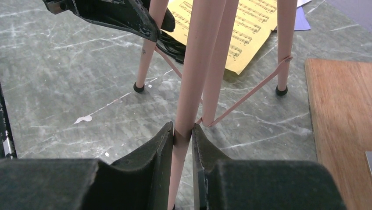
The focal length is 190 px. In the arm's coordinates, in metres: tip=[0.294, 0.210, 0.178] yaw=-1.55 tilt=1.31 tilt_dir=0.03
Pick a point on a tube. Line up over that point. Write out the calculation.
Tube: pixel (195, 65)
Where the gripper would land: (182, 127)
Error right in the picture ≈ 0.012 m
Error up in the picture ≈ 0.014 m
Picture right, in the arm's axes = (cos(yaw), sin(yaw)) = (cos(-1.55), sin(-1.55)) = (0.021, -1.000)
Picture up, in the arm's axes = (-sin(yaw), cos(yaw)) = (1.000, 0.021)
Move = error right × picture right + error up × picture up = 0.012 × (0.021, -1.000) + 0.014 × (1.000, 0.021) = (0.014, -0.012) m
Goal = tip + move = (0.294, 0.210) + (0.014, -0.012) = (0.308, 0.198) m
Length of the move = √(0.014² + (-0.012)²) = 0.018 m
Lined up to begin with (within 0.02 m)? 0.018 < 0.02, so yes
